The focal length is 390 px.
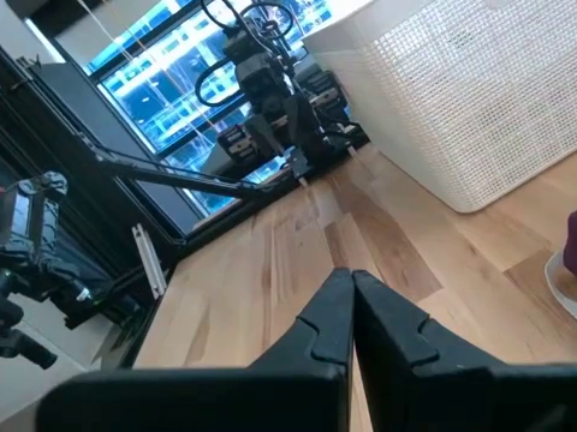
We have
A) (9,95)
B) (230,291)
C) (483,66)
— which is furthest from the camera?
(9,95)

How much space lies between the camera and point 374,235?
1.485ft

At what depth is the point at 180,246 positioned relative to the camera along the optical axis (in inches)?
32.00

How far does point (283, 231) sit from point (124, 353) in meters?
0.299

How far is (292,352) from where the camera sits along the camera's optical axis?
0.062m

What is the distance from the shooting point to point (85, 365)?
3.111 meters

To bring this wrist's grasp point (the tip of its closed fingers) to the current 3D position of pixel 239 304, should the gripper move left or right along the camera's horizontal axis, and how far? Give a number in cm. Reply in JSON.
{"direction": "left", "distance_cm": 8.1}

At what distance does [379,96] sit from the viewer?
352 mm

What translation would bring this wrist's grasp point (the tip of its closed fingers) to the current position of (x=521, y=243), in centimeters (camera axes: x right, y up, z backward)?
(17.3, -0.3, -20.0)

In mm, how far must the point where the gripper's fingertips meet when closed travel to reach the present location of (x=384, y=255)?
316

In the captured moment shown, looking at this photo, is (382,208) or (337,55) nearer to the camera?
(337,55)

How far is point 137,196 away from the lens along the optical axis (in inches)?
31.98

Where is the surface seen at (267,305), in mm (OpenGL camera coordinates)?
(-24, -106, -468)

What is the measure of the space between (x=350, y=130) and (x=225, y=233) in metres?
0.322

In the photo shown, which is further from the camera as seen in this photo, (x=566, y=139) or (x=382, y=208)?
(x=382, y=208)

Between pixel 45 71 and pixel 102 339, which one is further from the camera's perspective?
pixel 102 339

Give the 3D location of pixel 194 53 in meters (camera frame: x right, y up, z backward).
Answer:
(-0.817, 1.421, -3.477)

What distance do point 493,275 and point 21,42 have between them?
3859mm

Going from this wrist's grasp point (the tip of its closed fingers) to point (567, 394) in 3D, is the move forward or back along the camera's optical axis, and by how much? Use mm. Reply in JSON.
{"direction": "back", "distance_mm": 74}

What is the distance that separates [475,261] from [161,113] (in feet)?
12.061

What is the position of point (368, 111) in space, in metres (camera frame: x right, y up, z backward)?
(0.096, 0.126, -0.461)

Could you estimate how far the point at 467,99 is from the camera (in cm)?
31.5

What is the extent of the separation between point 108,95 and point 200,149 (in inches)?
34.79

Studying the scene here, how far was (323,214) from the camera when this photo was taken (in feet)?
1.924

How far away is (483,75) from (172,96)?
3.611 meters

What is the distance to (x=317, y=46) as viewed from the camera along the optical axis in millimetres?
468

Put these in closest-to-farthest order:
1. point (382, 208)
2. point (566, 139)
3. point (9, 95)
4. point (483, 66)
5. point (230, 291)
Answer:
point (483, 66) < point (566, 139) < point (382, 208) < point (230, 291) < point (9, 95)
